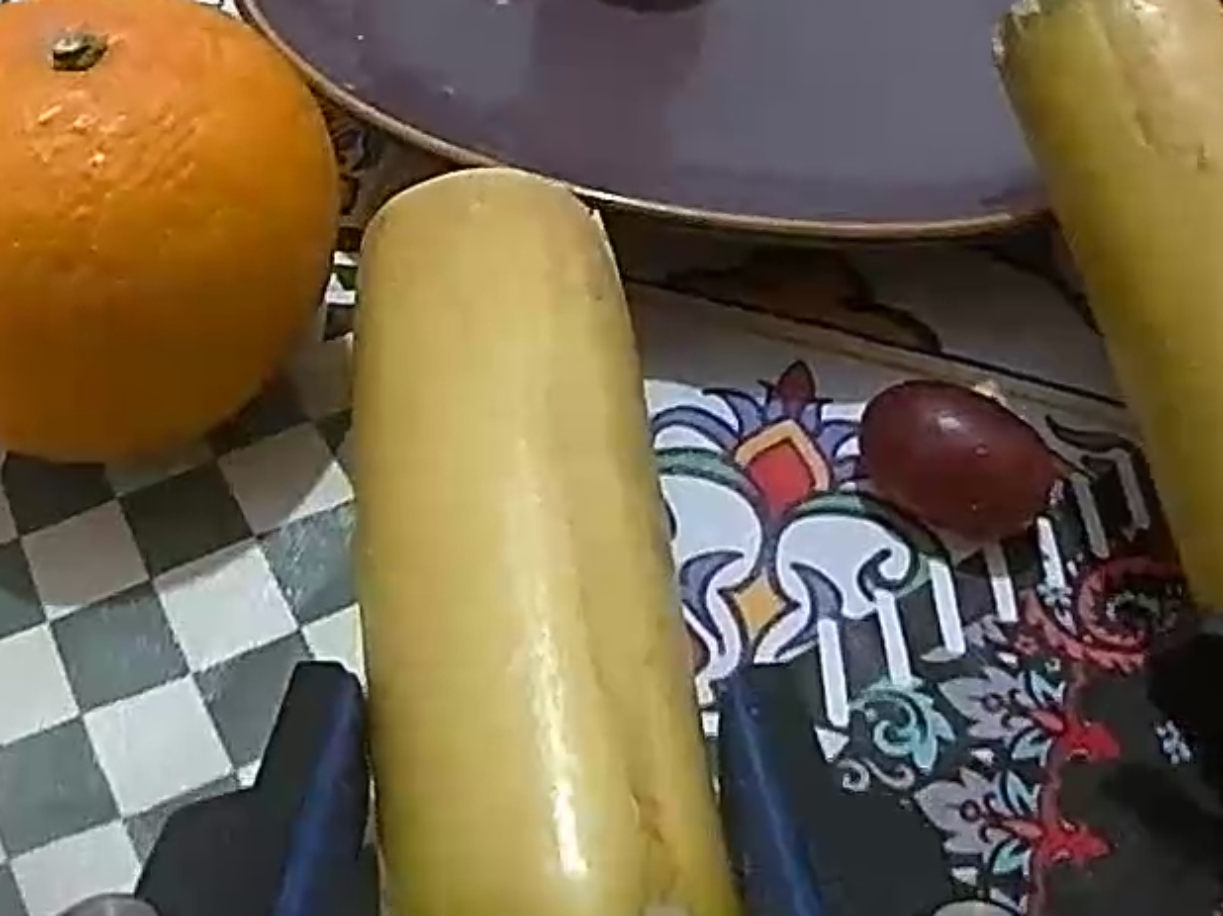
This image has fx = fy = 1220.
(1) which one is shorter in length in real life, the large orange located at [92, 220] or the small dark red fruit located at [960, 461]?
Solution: the small dark red fruit
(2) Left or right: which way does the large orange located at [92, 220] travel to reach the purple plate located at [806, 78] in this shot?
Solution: right
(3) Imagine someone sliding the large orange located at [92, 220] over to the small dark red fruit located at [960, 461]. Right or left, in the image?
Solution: right
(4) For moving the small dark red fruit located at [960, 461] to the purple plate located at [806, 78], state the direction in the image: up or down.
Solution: up
